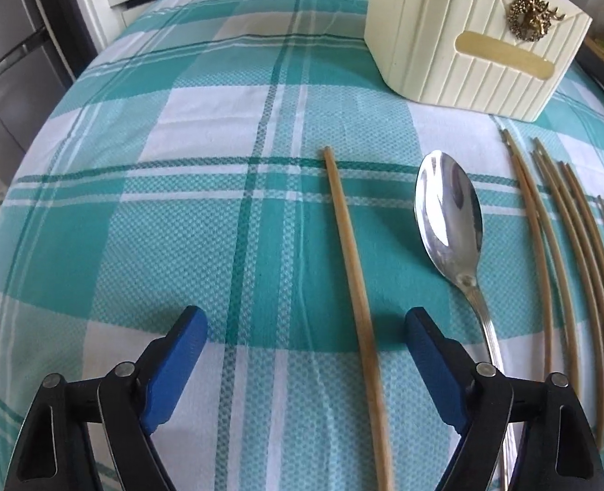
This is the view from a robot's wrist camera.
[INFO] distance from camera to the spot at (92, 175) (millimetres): 153
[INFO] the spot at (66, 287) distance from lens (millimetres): 121
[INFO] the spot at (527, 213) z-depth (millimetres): 139
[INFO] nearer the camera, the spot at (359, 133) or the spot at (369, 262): spot at (369, 262)
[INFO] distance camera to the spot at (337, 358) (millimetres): 111
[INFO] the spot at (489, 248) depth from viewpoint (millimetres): 130
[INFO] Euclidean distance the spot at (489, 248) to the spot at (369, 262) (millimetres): 70
